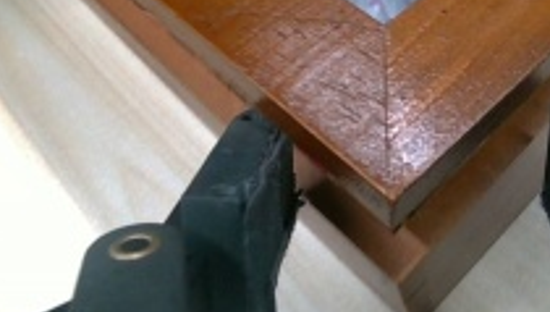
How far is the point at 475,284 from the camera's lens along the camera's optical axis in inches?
5.71

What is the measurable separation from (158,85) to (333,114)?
129 millimetres

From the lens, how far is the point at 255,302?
7.5 centimetres

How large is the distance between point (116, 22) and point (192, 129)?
5.2 centimetres

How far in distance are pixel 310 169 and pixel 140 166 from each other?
10.7 centimetres

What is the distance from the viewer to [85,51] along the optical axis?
0.719ft

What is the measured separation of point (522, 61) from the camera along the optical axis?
3.17 inches

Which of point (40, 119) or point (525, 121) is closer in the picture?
point (525, 121)

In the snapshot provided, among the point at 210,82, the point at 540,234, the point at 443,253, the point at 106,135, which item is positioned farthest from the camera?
the point at 106,135

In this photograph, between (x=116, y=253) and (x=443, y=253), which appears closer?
(x=116, y=253)

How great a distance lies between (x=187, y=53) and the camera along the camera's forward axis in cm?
12.2

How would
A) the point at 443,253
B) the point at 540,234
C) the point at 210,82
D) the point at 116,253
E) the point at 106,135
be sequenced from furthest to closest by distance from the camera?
1. the point at 106,135
2. the point at 540,234
3. the point at 210,82
4. the point at 443,253
5. the point at 116,253

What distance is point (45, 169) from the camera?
0.200m

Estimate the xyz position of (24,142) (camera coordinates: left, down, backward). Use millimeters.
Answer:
(82, -5, -207)

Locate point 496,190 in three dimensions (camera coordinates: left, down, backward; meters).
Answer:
(-0.037, 0.006, -0.091)

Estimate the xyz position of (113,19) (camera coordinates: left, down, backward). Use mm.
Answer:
(39, -34, -147)

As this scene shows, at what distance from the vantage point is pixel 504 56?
8.2cm

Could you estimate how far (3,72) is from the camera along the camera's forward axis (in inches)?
8.87

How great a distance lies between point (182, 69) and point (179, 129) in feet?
0.232

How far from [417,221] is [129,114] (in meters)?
0.136

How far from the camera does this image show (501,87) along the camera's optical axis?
7.9 cm

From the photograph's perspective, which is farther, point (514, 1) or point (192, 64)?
point (192, 64)

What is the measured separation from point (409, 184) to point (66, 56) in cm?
17.7
